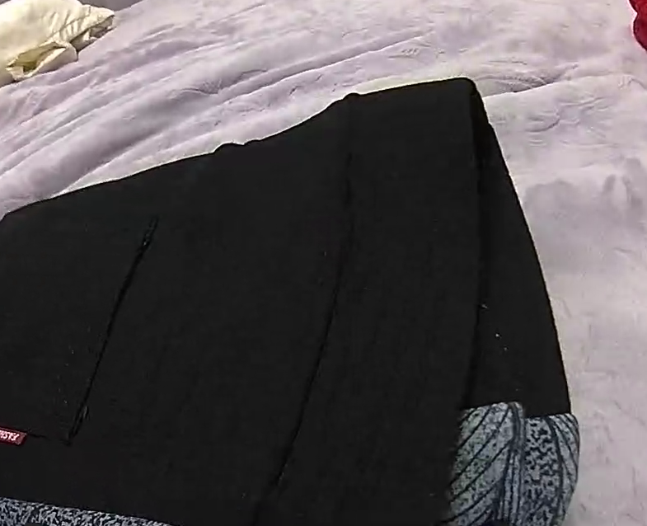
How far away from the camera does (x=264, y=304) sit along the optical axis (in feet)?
0.483

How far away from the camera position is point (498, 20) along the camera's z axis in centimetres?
39.5

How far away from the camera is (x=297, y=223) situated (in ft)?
0.545

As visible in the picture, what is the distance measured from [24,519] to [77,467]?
0.081ft

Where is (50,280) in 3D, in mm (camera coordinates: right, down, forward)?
(-113, 3, 193)

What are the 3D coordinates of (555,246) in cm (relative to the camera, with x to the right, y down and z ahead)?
(10.3, -1.2, 21.1)

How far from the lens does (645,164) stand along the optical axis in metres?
0.230

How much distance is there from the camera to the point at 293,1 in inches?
27.41

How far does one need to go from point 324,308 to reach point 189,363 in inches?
1.66

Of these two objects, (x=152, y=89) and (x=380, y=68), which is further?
(x=152, y=89)

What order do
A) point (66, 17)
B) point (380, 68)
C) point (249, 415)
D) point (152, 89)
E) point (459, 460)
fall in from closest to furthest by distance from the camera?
point (459, 460) → point (249, 415) → point (380, 68) → point (152, 89) → point (66, 17)

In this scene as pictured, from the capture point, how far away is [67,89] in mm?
696

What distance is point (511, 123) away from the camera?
27.1cm

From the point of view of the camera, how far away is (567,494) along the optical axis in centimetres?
10.0

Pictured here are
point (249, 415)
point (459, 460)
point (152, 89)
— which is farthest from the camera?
point (152, 89)

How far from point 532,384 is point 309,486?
0.060m

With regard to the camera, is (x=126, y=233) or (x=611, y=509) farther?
(x=126, y=233)

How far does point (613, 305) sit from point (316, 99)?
248 millimetres

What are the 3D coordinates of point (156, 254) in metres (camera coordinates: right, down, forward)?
(-0.061, -0.005, 0.182)

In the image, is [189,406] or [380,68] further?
[380,68]

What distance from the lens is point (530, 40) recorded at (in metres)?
0.358

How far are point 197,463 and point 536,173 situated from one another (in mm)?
214

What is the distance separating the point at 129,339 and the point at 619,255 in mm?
202
